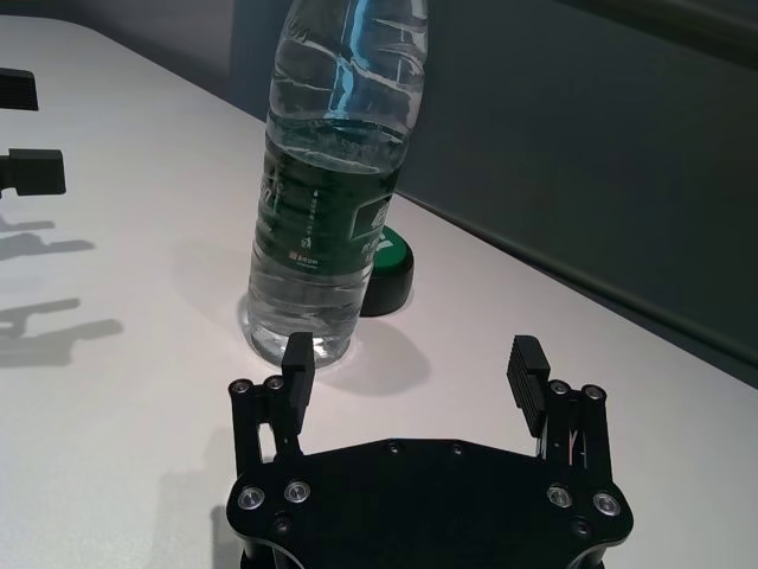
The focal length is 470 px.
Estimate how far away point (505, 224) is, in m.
0.895
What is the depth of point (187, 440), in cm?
21.2
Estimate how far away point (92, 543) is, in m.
0.171
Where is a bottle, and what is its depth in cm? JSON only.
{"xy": [351, 56], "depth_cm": 17.1}
